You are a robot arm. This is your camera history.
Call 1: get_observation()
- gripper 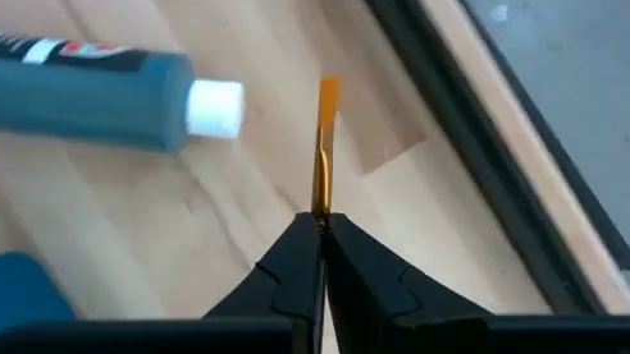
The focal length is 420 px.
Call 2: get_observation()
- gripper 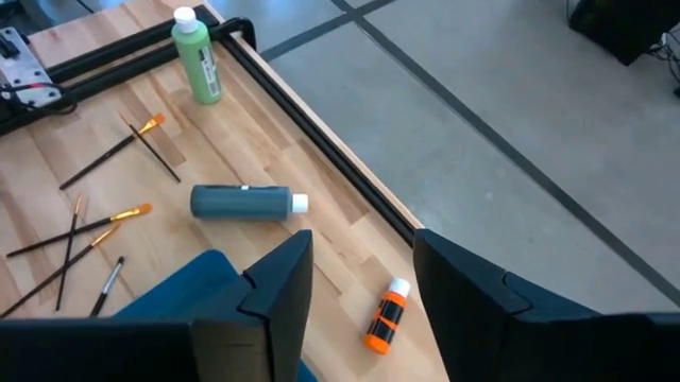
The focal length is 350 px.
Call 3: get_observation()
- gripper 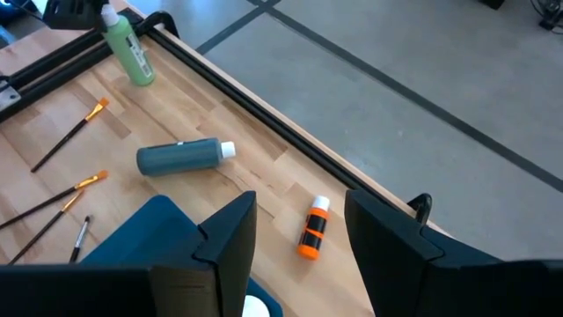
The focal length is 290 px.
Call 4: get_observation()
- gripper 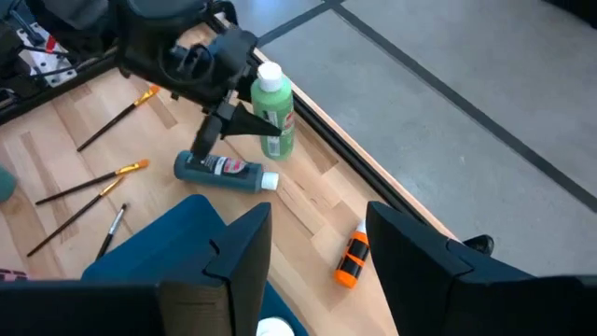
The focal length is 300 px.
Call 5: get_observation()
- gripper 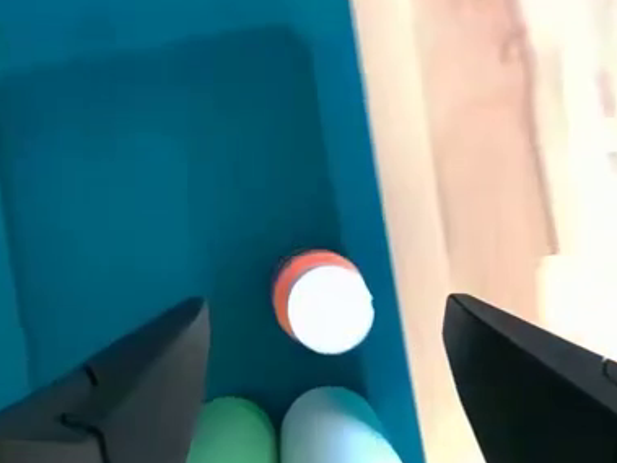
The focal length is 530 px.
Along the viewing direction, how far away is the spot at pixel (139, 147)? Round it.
About 0.26 metres.
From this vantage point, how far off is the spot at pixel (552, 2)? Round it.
About 0.27 metres.
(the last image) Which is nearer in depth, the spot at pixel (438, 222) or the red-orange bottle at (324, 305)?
The red-orange bottle at (324, 305).
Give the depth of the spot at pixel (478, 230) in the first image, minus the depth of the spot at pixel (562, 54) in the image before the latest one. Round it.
-1.61 metres.
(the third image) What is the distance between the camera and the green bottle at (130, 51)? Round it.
About 0.53 metres.
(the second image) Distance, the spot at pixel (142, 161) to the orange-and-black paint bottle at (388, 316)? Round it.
About 0.44 metres.
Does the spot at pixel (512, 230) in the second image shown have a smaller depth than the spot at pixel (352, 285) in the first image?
No.
